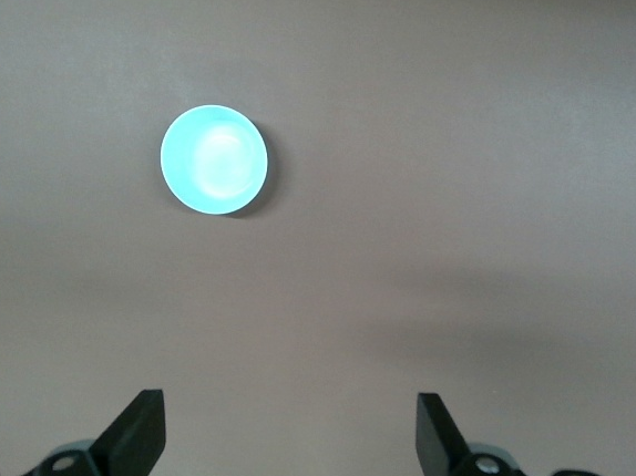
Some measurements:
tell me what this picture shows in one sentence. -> it's a view from a gripper camera looking at a plain greyish-brown surface with a round light blue bowl on it, and the black gripper fingers showing at the bottom.
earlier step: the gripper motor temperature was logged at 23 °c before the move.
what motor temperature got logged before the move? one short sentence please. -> the gripper motor was logged at 23 °c.
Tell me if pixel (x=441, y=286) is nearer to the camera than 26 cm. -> No
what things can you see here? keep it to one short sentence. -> there's a light blue bowl, a plain greyish surface and two black gripper fingers.
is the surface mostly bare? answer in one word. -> yes
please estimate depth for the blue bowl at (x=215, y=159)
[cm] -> 51.5 cm, roughly.
